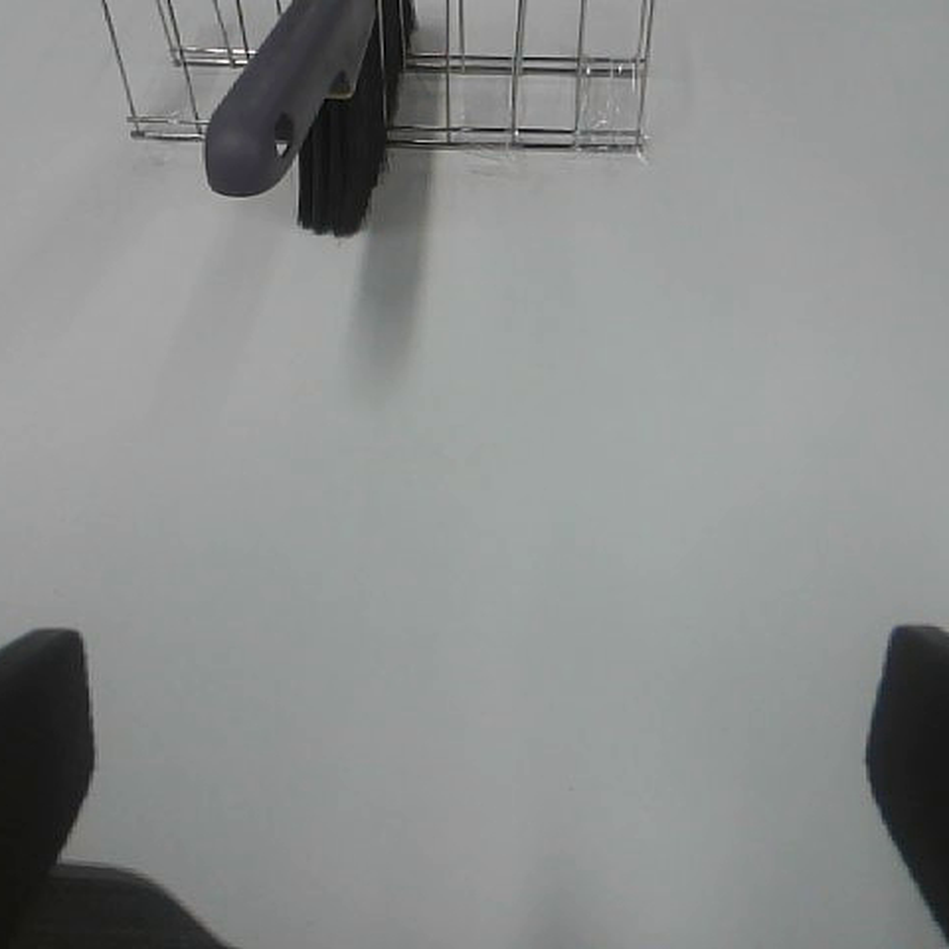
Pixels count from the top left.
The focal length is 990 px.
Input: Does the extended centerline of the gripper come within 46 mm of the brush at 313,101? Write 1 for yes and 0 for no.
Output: 0
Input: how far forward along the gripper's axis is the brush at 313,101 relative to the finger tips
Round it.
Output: 30 cm in the pointing direction.
